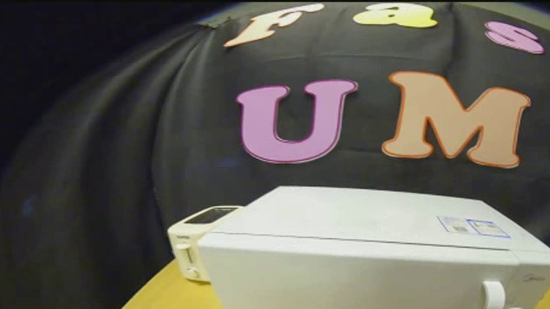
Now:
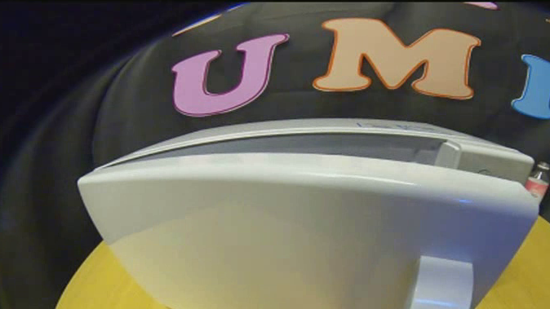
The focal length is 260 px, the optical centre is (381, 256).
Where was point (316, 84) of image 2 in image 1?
[384, 148]
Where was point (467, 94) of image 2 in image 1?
[514, 162]
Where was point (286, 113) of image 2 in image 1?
[356, 174]
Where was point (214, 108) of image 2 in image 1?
[285, 156]
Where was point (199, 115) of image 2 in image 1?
[270, 161]
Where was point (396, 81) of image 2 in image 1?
[454, 149]
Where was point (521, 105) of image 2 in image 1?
out of view
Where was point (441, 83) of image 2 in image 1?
[492, 152]
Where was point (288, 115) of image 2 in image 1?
[359, 178]
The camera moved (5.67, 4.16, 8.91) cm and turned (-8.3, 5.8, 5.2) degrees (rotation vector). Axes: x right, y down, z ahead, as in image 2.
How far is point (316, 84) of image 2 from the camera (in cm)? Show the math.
Same point in image 1: (384, 148)
Lens distortion: too large to triangulate
Depth by eye: about 41.4 cm
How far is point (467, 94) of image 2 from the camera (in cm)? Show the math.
Same point in image 1: (514, 162)
Lens distortion: too large to triangulate
Depth by eye: about 46.8 cm
